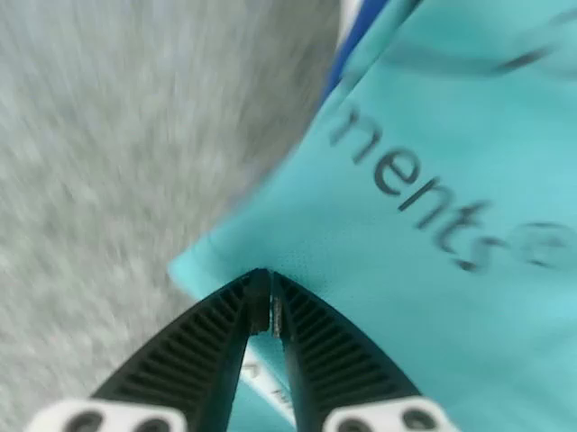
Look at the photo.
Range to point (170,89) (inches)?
That's 6.5 inches.
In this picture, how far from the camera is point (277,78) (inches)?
About 6.4 inches.
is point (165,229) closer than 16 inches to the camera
yes
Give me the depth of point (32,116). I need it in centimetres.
Around 17.1 centimetres.
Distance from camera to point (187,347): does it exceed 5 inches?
no
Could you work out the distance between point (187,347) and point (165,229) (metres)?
Just about 0.093 metres.
